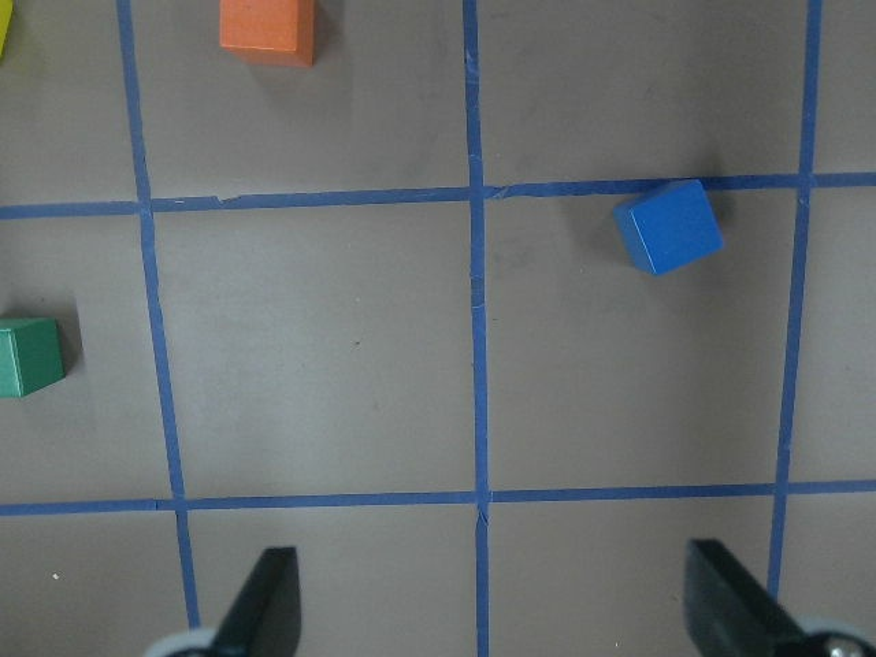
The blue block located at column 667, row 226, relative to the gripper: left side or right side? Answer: right
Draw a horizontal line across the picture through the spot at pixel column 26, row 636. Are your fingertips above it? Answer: yes
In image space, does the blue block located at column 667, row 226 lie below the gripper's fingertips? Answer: no
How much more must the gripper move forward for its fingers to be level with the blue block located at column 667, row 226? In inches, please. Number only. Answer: 10.6
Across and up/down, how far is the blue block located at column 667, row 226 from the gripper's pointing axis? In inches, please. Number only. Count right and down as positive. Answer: 5.3, -3.8
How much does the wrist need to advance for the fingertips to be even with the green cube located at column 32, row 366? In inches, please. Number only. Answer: 11.8
